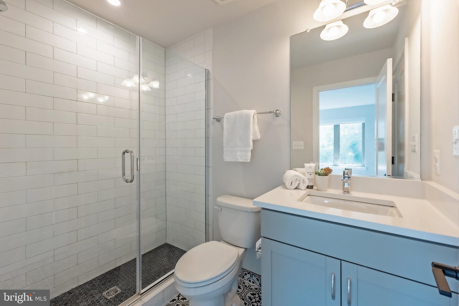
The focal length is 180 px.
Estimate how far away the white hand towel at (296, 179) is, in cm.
134.5
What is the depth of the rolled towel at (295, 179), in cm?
134.5
